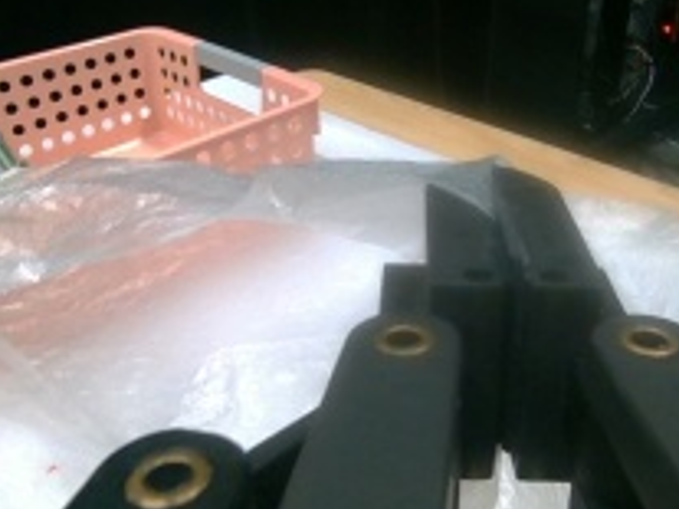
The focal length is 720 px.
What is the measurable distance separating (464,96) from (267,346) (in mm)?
1470

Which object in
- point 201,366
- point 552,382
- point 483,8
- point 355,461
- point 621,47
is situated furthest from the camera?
point 621,47

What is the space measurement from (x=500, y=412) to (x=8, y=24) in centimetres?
117.3

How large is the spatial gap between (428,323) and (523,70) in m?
1.765

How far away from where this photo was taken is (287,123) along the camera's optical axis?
1.333 ft

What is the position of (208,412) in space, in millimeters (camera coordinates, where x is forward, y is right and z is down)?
(328, -56, 69)

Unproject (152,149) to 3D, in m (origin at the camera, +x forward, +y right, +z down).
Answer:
(0.552, -0.138, -0.080)

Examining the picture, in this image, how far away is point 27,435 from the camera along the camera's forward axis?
0.326 meters

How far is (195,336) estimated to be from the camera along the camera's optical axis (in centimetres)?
36.5

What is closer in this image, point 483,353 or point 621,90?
point 483,353

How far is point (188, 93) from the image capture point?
52.9cm

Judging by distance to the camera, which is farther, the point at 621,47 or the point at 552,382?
the point at 621,47

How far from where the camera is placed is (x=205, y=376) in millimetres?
345

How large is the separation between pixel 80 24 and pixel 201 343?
961mm

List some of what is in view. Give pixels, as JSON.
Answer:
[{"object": "bag", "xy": [63, 221]}]

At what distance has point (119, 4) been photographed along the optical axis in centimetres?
120.1

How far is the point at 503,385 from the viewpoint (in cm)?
8.5

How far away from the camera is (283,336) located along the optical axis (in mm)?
361
